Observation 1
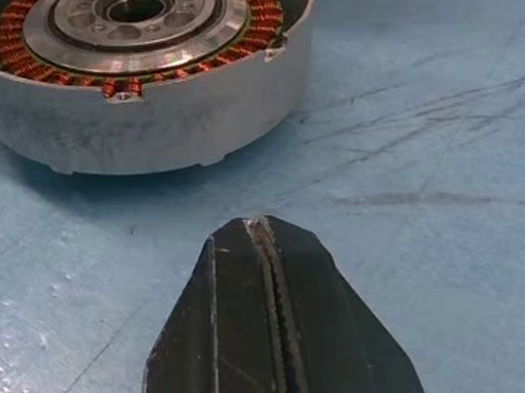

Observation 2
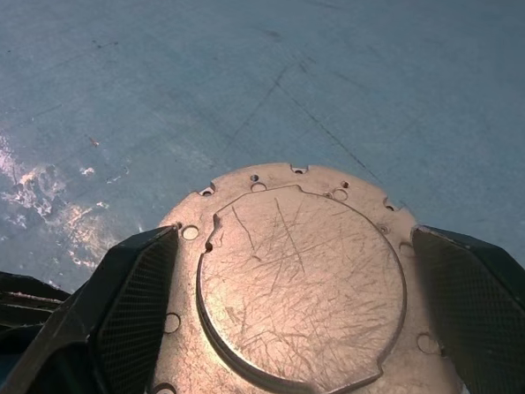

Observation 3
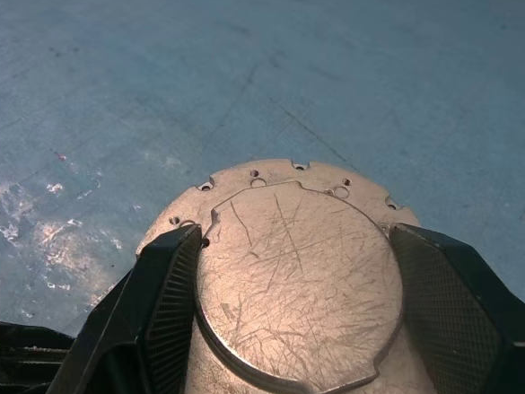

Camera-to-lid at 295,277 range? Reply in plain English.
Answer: Close to 3.6 inches.
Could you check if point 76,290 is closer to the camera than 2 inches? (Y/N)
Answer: N
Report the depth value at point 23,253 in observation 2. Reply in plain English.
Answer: Estimated at 5.5 inches.
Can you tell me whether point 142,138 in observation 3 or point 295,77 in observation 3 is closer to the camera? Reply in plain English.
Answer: Pretty sure it's point 142,138 in observation 3.
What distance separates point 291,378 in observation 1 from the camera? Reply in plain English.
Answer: Around 2.6 inches.
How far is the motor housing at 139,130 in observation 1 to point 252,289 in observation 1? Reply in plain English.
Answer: The distance is about 2.5 inches.
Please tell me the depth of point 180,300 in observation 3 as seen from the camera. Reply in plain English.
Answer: It's roughly 3.1 inches from the lens.
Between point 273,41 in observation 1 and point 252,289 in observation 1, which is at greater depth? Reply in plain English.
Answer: point 273,41 in observation 1
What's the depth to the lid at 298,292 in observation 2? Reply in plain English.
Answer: The camera is 3.4 inches from the lid at 298,292 in observation 2.
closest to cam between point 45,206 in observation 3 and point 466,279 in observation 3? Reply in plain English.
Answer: Point 466,279 in observation 3 sits closer.
